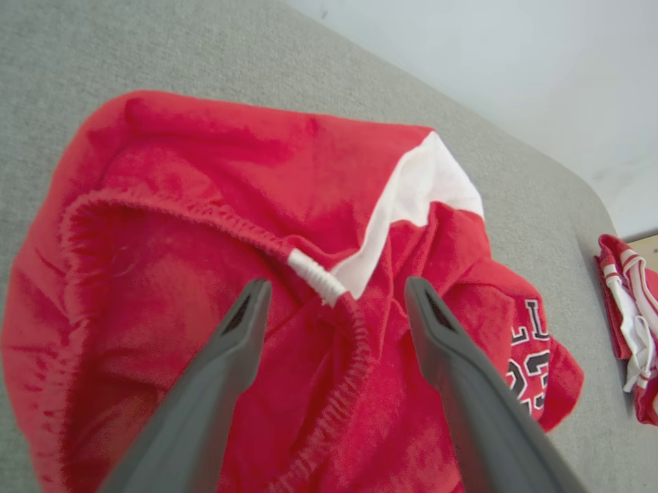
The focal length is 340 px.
- How distant is the garment @ (178, 225) from the surface at (15, 399)?
Options: 128 mm | 65 mm | 91 mm
- 65 mm
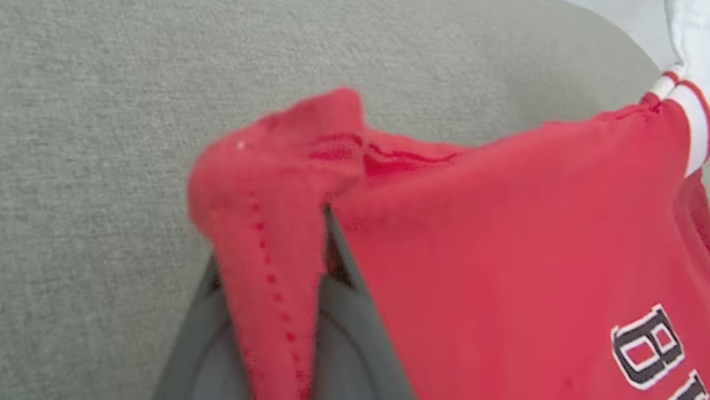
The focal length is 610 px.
- How distant is the surface at (685, 344) from the surface at (539, 396)?
Options: 113 mm | 445 mm | 57 mm | 224 mm
- 113 mm
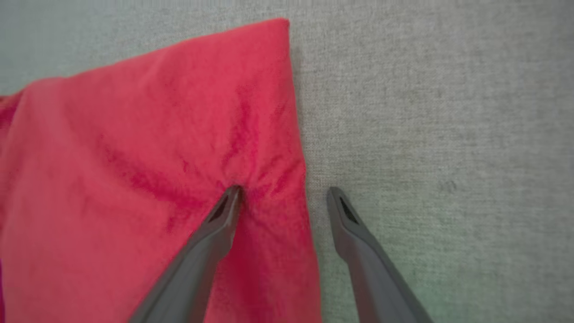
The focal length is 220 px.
- How distant is the surface at (363, 271) from the surface at (456, 199)?
Options: 51 mm | 91 mm | 160 mm
- 51 mm
